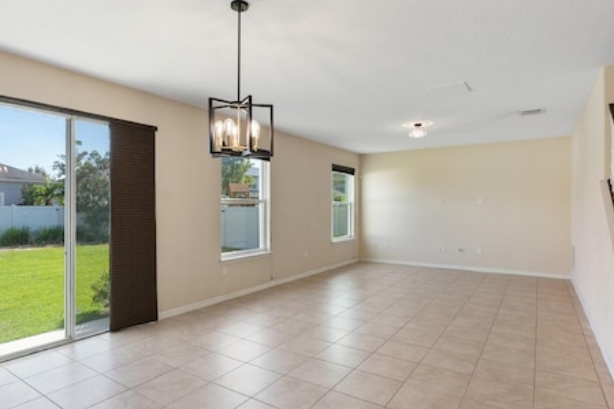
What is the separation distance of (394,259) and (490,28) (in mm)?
6386

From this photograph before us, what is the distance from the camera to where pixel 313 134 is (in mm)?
6832

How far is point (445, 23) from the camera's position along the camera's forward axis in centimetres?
282

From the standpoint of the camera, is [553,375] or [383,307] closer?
[553,375]

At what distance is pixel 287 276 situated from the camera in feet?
21.9

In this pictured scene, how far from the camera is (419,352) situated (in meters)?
3.40

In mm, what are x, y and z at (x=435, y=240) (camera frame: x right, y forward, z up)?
(2816, 8167, -806)

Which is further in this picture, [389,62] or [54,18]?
[389,62]

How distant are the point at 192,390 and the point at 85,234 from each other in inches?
83.3

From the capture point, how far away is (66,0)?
94.8 inches

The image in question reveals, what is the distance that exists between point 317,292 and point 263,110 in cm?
290

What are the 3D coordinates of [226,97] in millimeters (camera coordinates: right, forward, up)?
(-997, 4557, 1294)

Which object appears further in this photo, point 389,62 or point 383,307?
point 383,307

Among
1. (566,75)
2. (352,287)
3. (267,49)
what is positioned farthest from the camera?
(352,287)

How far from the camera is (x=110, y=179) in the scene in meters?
3.91

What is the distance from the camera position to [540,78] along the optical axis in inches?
157

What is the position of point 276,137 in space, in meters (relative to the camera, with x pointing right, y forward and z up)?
(-0.53, 6.41, 1.14)

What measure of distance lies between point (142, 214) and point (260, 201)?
2291 mm

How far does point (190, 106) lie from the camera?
4.86 m

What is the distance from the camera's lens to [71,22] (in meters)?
2.69

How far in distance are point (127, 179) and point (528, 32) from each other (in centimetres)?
399

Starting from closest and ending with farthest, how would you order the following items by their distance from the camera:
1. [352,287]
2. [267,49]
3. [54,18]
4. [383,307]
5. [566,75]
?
[54,18]
[267,49]
[566,75]
[383,307]
[352,287]

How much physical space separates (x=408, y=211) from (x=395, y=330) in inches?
191
